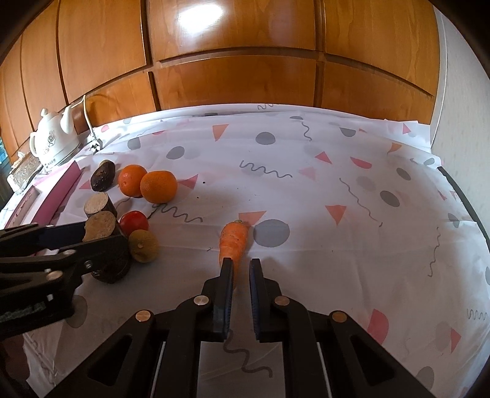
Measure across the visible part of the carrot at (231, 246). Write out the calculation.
Physical size ~ 2.1 cm
Edges: (219, 243), (245, 251)
Size in the image = sqrt((245 - 219)**2 + (251 - 243)**2) = 27 px
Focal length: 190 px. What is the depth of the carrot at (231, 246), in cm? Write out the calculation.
Distance from the camera = focal length * physical size / size in the image = 190 * 2.1 / 27 = 14.8 cm
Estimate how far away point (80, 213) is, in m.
0.18
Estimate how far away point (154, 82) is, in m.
0.35
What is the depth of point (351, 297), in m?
0.11
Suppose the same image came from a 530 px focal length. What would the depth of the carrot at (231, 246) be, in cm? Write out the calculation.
Distance from the camera = focal length * physical size / size in the image = 530 * 2.1 / 27 = 41.2 cm
